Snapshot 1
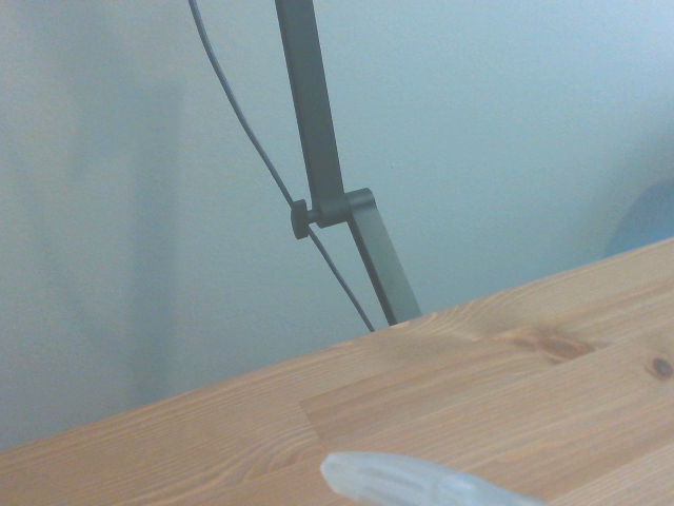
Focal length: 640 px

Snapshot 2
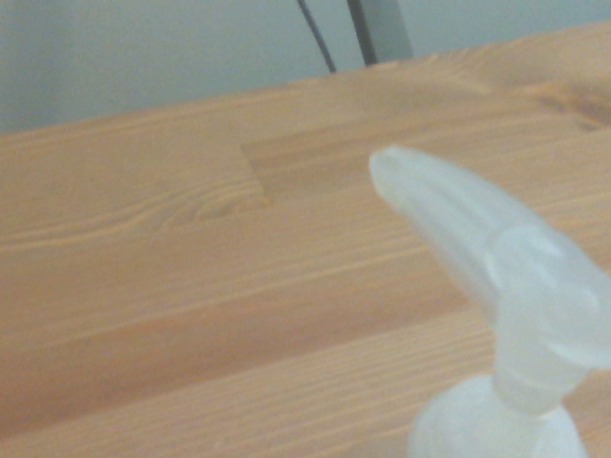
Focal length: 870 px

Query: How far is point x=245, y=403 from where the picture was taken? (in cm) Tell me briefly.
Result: Depth: 31.1 cm.
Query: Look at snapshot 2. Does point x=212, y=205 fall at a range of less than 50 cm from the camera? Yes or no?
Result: yes
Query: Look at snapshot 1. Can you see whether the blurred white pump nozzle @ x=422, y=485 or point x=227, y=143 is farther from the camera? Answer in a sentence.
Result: Point x=227, y=143, it's more distant.
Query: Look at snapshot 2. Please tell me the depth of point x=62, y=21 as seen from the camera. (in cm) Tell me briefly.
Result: Close to 73.6 cm.
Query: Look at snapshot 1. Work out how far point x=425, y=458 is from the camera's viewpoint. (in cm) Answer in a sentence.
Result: Point x=425, y=458 sits about 36.5 cm away.
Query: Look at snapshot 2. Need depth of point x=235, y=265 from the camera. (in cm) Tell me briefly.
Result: 35.9 cm.
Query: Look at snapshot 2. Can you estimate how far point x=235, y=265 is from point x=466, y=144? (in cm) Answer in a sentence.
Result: My estimate is 13.8 cm.
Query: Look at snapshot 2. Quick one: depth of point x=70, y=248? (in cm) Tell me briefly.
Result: Maybe 36.0 cm.
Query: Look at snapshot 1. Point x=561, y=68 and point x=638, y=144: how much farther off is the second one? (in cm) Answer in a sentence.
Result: Point x=638, y=144 is farther by 13.4 cm.
